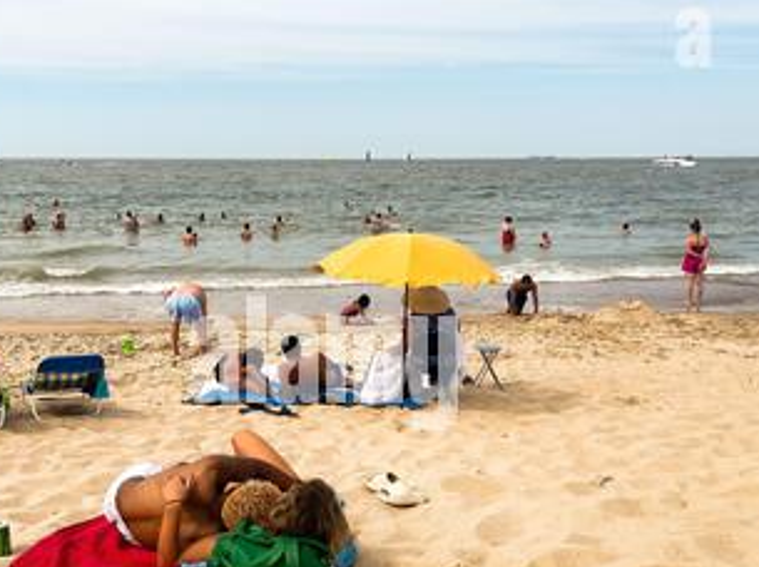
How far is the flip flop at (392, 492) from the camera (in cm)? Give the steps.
Edges: (372, 475), (417, 506)
Physical size ≈ 30.1 cm
Apparent size = √((417 − 372)² + (506 − 475)²) = 55 px
Focal length ≈ 930 px
Depth = focal length × physical size / apparent size = 930 × 30.1 / 55 = 509.0 cm
